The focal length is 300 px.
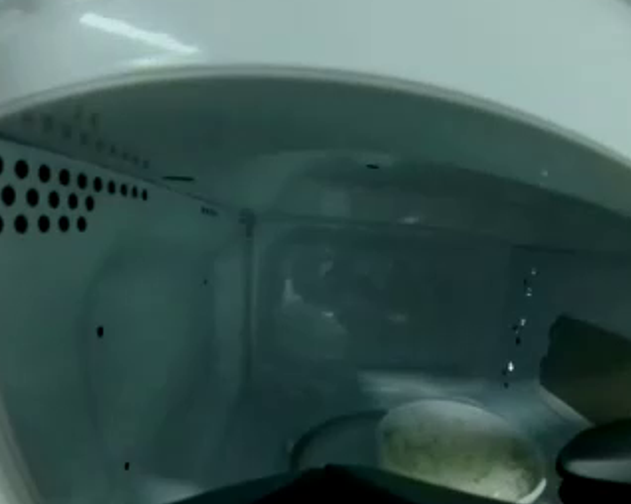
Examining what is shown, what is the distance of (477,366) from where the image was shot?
1.003ft

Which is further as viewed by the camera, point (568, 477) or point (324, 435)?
point (324, 435)

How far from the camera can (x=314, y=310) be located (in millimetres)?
303

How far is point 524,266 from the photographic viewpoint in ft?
0.952

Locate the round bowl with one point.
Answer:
[457,451]

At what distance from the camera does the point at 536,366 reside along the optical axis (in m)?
0.242

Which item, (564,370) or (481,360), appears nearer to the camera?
(564,370)

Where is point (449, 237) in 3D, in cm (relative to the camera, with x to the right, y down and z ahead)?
(14.0, -1.9, 30.4)

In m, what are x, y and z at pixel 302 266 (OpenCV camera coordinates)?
(-0.013, 0.015, 0.302)

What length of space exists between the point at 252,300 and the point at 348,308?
0.321 ft

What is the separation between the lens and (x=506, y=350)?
29.2cm

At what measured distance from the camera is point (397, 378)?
29.9cm

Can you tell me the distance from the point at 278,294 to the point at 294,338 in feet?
0.160

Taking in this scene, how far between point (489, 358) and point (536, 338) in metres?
0.067

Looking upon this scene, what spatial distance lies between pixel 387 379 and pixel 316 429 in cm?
10.4

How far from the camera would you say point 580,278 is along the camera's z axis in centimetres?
21.2

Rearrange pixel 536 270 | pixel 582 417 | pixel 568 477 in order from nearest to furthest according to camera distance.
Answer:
pixel 568 477 < pixel 582 417 < pixel 536 270

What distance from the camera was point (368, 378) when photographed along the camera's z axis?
298 millimetres
